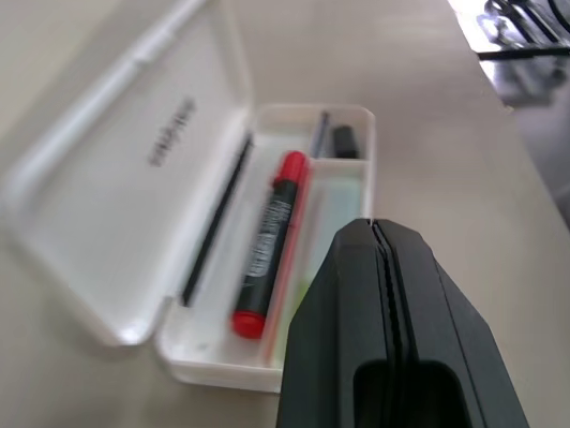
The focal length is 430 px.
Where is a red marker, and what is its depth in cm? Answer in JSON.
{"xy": [249, 316], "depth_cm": 18.4}
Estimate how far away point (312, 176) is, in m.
0.263
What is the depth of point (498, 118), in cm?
32.2
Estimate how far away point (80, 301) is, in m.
0.134
